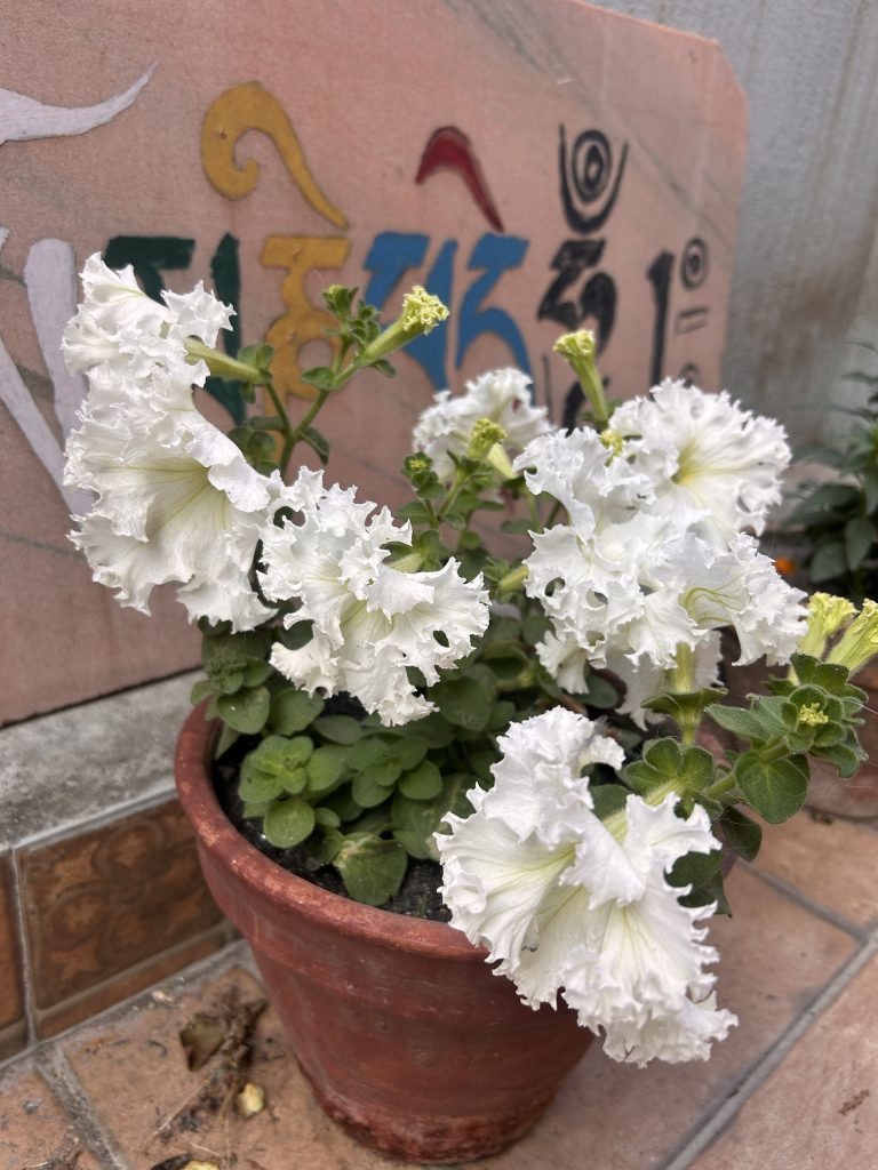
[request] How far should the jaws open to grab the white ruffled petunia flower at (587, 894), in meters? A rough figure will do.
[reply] 0.09 m
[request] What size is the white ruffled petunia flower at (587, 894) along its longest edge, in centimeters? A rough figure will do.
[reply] 13 cm
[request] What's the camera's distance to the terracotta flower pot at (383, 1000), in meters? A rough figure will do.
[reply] 0.56 m
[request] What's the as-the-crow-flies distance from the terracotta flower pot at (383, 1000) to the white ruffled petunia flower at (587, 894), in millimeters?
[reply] 128 mm
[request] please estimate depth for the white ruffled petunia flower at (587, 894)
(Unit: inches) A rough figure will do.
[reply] 19 in
